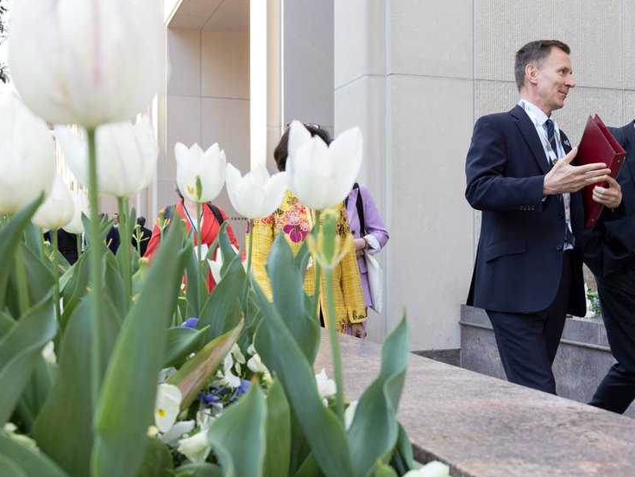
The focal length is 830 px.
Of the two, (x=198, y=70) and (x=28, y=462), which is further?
(x=198, y=70)

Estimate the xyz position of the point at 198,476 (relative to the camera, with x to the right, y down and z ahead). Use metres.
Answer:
(-0.13, 0.26, 0.92)

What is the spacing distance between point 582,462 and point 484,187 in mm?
2609

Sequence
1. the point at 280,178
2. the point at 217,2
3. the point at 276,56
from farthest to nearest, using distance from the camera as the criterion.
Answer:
the point at 217,2 → the point at 276,56 → the point at 280,178

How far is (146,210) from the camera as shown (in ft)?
60.3

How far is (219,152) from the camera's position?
5.55ft

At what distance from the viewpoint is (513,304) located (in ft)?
12.6

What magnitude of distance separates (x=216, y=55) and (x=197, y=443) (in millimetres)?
16149

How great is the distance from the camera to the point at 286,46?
877cm

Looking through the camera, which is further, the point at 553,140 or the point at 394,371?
the point at 553,140

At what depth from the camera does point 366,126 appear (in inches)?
261

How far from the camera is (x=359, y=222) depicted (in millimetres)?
4571

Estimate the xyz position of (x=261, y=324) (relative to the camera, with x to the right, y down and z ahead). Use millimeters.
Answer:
(-88, 136, 1314)

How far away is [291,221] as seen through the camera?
4.25 meters

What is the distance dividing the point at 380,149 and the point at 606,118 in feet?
6.81

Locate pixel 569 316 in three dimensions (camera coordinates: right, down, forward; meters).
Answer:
(1.77, 0.55, 5.88)

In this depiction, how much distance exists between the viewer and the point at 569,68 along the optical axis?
4.05 metres

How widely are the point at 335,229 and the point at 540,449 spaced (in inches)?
28.7

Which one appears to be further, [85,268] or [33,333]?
[85,268]

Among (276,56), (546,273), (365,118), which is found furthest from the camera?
(276,56)

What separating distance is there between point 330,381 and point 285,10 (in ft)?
25.3

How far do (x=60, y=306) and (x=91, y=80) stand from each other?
3.48 ft

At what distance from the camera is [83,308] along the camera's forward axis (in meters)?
0.88
